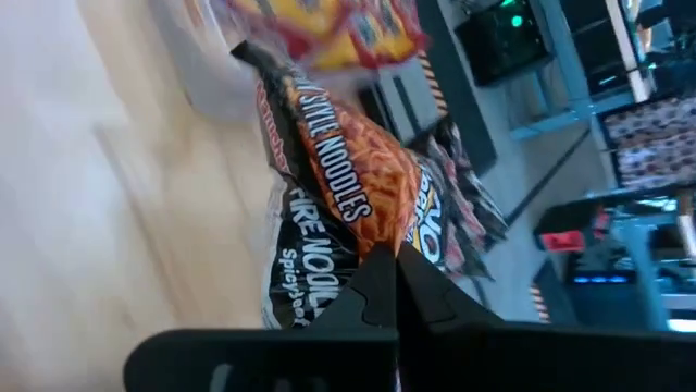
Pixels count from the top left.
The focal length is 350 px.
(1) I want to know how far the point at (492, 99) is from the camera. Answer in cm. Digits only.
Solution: 264
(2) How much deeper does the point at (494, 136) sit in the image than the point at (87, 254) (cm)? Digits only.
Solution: 233
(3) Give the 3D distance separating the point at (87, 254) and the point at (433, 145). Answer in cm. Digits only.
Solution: 26
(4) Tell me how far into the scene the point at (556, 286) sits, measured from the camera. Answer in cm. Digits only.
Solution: 264
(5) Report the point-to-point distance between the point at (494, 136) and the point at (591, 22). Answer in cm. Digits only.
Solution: 91
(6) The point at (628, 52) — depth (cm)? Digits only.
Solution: 214
